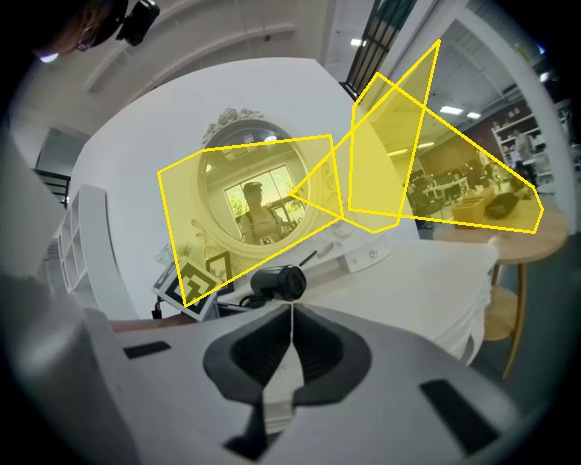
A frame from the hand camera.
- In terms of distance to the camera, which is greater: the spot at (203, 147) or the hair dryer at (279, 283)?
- The spot at (203, 147)
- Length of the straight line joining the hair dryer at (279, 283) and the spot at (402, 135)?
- 456.2 cm
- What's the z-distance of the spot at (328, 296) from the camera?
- 36.2 cm
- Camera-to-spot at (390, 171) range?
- 55.6 cm
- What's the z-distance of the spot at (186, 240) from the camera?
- 51.2 cm
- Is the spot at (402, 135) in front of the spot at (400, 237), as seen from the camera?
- No
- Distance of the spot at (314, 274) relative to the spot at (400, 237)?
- 44.8 cm
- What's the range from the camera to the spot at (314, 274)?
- 52.9 cm
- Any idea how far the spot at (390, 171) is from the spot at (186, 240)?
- 100.9 cm
